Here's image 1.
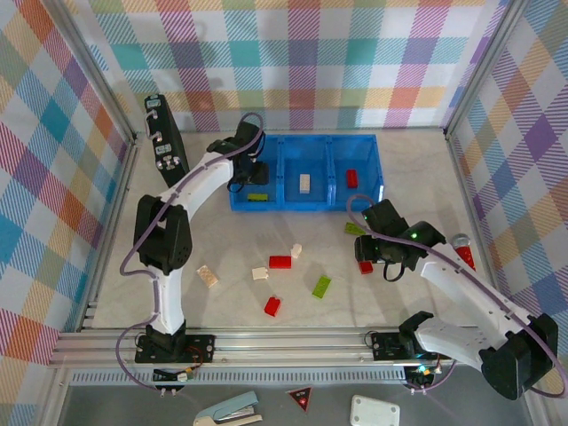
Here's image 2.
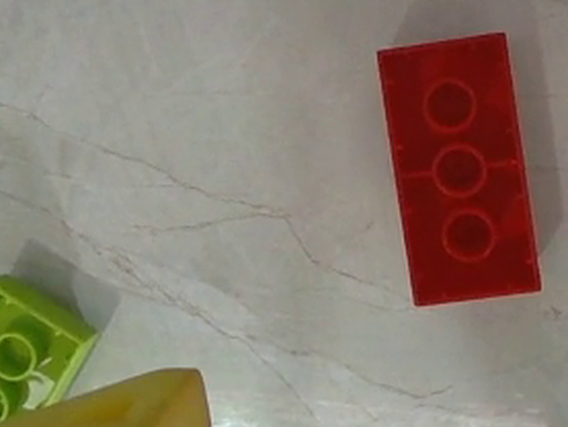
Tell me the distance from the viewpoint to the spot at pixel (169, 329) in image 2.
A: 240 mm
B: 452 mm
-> A: 240 mm
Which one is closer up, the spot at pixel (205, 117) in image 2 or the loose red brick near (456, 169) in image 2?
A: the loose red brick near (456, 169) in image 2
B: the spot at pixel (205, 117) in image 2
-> A: the loose red brick near (456, 169) in image 2
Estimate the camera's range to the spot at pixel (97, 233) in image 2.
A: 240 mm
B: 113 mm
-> A: 240 mm
